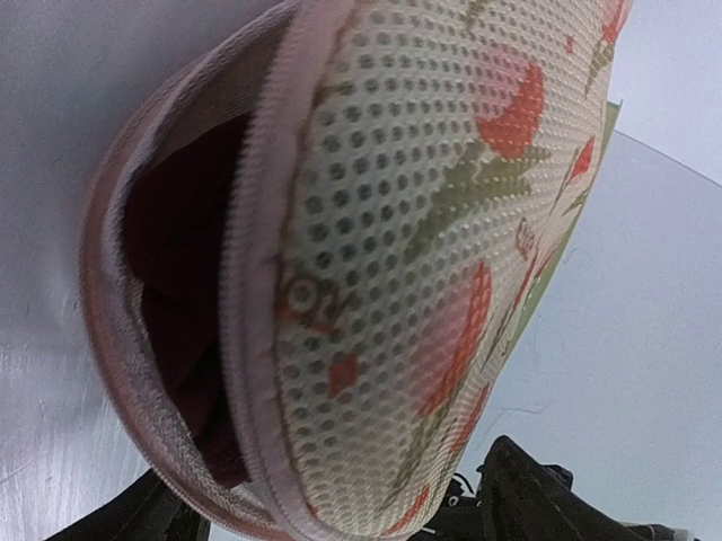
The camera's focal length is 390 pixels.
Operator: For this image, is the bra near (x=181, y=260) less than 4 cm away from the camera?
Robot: nope
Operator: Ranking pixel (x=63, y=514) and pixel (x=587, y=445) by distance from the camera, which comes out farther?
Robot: pixel (x=587, y=445)
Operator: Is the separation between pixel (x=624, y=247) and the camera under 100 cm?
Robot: yep
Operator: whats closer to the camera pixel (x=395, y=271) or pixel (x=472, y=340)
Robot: pixel (x=395, y=271)
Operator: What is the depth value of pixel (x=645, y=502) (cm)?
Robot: 53.9 cm
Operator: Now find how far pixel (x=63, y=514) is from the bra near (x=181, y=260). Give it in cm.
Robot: 11.6 cm
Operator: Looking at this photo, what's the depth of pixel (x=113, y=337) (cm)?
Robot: 5.6 cm
